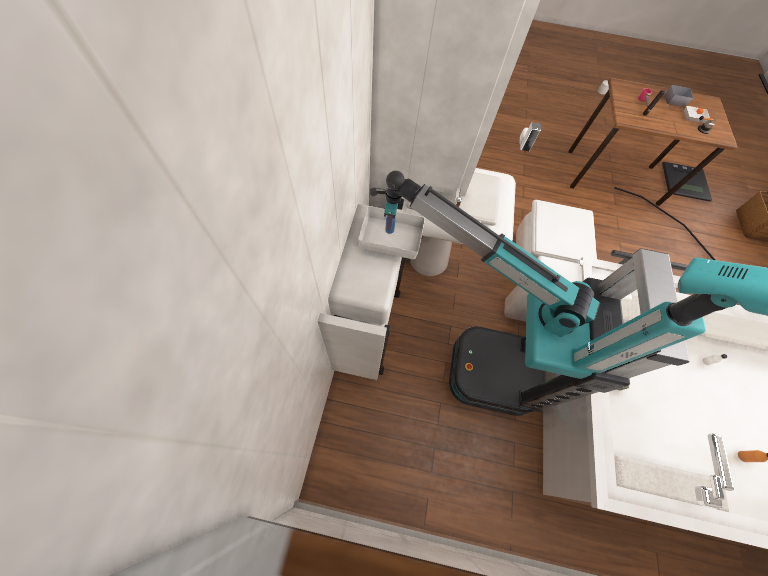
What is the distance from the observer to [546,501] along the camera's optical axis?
6.937 ft

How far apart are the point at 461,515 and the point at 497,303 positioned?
4.728 ft

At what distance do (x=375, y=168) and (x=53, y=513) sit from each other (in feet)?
6.305

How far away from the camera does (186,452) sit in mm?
640

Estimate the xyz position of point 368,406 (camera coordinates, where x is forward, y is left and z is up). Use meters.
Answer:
(2.303, 0.102, -0.781)

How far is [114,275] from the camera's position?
0.395m

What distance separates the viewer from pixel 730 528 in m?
1.542

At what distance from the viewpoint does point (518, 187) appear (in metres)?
3.255

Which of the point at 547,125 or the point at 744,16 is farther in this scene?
the point at 744,16

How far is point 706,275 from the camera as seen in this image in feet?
2.726

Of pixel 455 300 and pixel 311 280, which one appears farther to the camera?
pixel 455 300

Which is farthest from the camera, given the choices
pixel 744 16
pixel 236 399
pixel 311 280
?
pixel 744 16

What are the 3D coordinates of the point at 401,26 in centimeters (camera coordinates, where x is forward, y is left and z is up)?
(135.6, -6.8, 101.5)

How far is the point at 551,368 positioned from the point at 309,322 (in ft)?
3.256

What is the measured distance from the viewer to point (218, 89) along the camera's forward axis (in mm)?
508

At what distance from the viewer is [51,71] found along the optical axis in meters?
0.288

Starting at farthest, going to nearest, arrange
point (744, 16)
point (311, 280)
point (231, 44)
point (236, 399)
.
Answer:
point (744, 16) > point (311, 280) > point (236, 399) > point (231, 44)

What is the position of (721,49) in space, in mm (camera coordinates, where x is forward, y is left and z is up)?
(4490, -4338, 3065)

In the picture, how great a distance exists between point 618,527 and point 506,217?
1957 mm

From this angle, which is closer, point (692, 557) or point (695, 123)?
point (692, 557)

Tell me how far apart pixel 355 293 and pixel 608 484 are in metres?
1.469

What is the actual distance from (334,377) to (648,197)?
3314 millimetres

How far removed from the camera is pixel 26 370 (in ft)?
1.051
